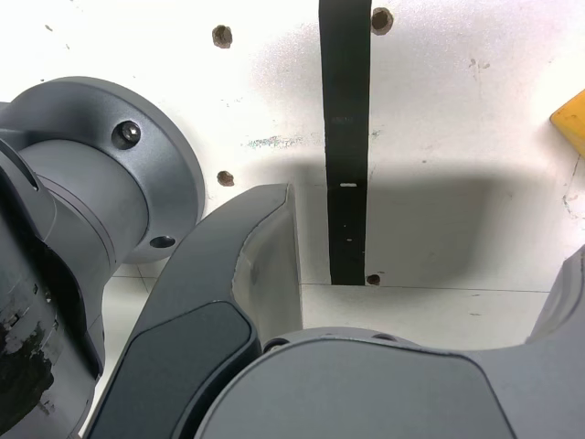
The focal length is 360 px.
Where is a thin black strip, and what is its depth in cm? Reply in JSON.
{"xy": [345, 136], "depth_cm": 16.4}
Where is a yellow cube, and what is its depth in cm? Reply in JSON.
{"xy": [572, 120], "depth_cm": 13.9}
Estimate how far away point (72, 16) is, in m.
0.150
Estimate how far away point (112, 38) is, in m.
0.153
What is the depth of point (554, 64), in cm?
13.7
